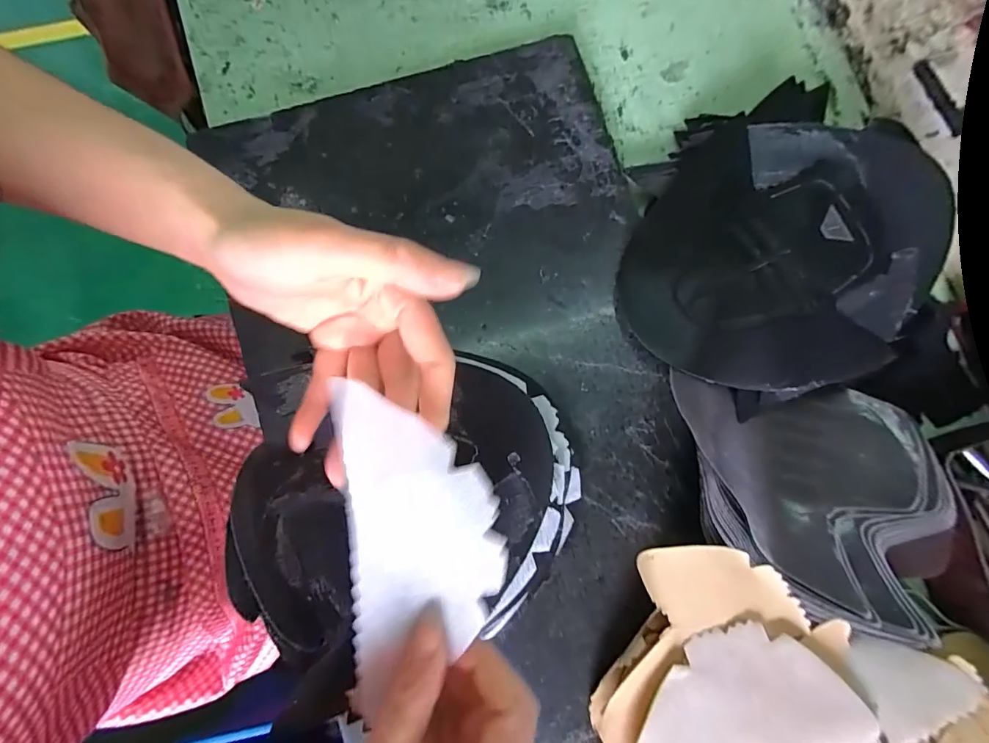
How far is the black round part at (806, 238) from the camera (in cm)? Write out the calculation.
Edge pixels: (621, 255), (947, 255)
Actual span ≈ 22.4 cm
Span in the image = 947 − 621 = 326 px
Focal length ≈ 450 px
Distance from the camera = focal length × actual span / span in the image = 450 × 22.4 / 326 = 30.9 cm
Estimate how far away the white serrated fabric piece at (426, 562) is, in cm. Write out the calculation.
Edge pixels: (341, 378), (371, 719)
Actual span ≈ 14.5 cm
Span in the image = √((371 − 341)² + (719 − 378)²) = 342 px
Distance from the camera = focal length × actual span / span in the image = 450 × 14.5 / 342 = 19.1 cm
